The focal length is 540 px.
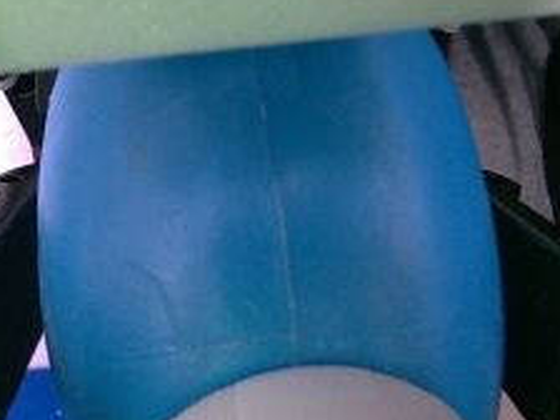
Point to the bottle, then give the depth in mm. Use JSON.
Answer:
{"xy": [268, 261], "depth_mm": 64}

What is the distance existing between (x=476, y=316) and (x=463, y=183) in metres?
0.016

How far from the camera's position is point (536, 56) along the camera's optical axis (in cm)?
37.9

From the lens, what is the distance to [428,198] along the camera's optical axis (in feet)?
0.224

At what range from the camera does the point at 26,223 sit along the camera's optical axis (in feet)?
0.269

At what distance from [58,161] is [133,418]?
3.3 centimetres

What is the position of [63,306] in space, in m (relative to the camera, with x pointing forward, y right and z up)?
(0.065, -0.027, -0.012)

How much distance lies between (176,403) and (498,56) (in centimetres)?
38.7

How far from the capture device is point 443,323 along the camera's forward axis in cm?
6.8

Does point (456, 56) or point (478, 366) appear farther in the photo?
point (456, 56)

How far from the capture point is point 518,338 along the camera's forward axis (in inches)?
3.57

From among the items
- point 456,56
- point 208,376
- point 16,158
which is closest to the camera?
point 208,376

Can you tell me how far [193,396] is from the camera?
0.201 feet

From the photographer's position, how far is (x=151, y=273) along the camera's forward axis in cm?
6.2

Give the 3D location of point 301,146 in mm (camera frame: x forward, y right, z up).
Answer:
(66, 2, 8)

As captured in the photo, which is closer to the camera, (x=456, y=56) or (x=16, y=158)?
(x=16, y=158)

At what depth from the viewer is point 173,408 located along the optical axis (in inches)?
2.42
